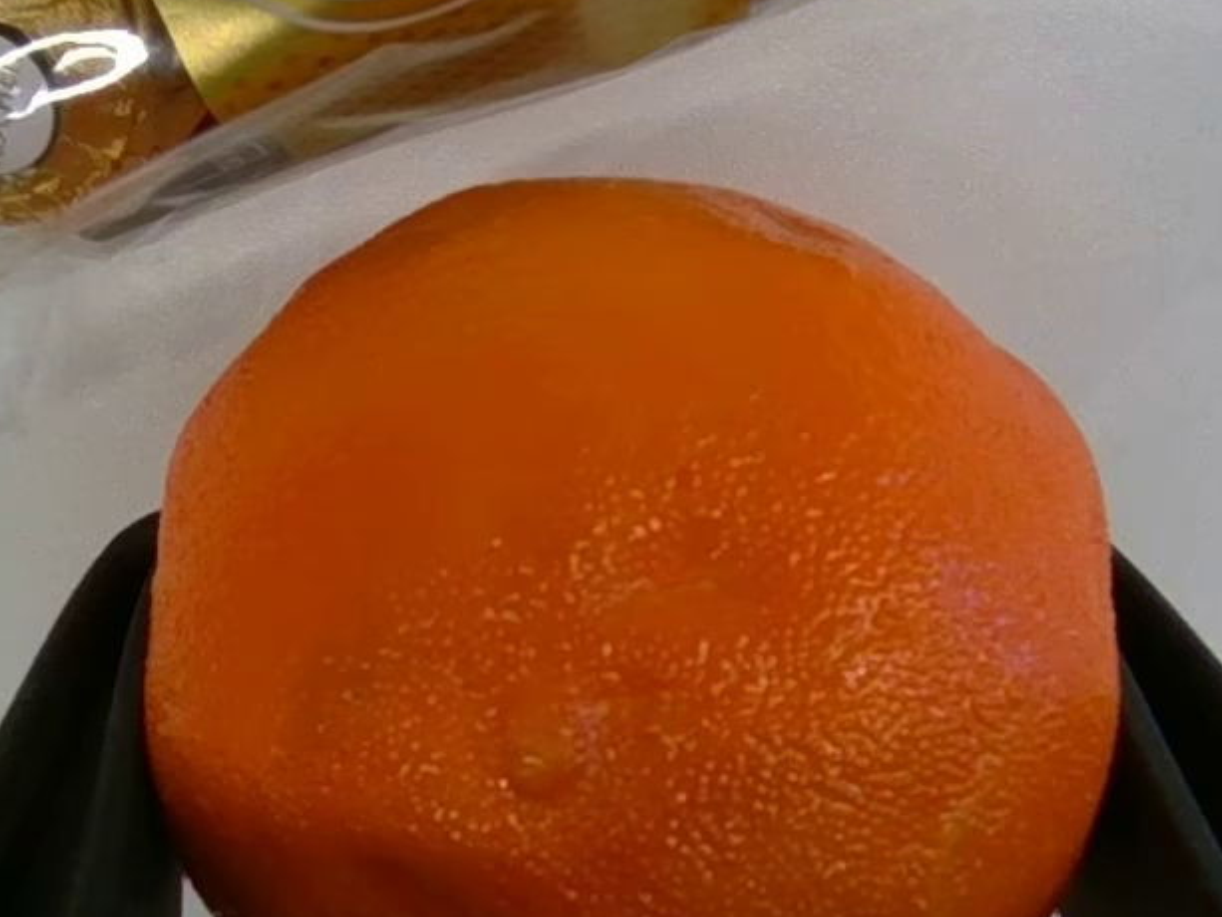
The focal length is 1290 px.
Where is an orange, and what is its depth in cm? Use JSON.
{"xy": [630, 612], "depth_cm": 7.2}
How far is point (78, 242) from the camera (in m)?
0.132
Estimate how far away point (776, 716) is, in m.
0.071
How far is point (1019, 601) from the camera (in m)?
0.076
